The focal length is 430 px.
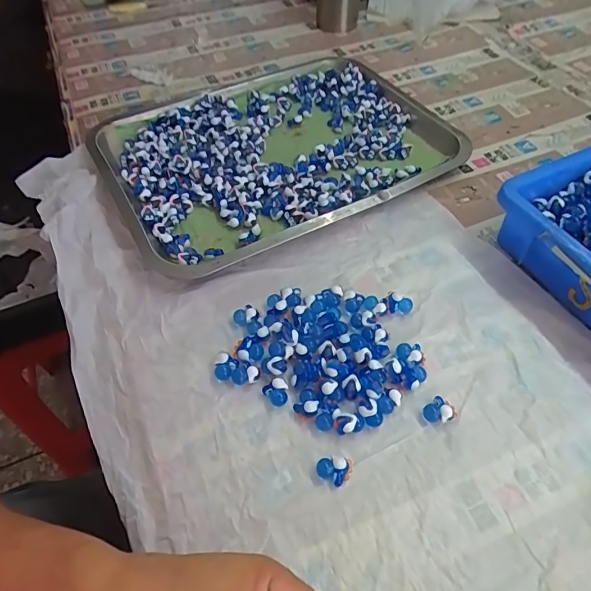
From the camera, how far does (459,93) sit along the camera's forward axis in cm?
54.0

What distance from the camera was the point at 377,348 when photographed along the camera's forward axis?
0.32 m

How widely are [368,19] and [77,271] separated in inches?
22.88

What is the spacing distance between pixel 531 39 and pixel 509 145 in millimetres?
260

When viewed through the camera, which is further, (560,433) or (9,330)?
(9,330)

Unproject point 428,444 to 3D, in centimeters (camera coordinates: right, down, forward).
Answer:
(8.9, 9.9, 28.5)

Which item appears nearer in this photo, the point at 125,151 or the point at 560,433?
the point at 560,433

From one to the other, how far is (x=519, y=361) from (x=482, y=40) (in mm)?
523

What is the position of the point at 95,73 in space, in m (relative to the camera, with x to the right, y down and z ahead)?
(-0.298, -0.330, 0.637)

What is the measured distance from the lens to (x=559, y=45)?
0.61 metres

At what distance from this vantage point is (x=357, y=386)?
0.30 metres

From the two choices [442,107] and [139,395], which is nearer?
[139,395]

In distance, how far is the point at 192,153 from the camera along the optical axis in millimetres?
460

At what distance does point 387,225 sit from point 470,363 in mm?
149

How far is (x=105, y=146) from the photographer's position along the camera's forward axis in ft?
1.57

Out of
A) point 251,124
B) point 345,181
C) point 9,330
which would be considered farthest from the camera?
point 9,330

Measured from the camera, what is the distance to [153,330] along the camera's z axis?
1.108ft

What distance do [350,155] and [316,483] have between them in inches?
12.99

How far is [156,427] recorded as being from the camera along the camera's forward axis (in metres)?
0.29

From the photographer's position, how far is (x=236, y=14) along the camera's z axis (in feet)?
2.29

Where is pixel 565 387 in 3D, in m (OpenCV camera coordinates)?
(0.192, 0.065, 0.304)

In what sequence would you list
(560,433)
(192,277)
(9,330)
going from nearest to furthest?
(560,433)
(192,277)
(9,330)

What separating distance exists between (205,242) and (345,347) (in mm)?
161
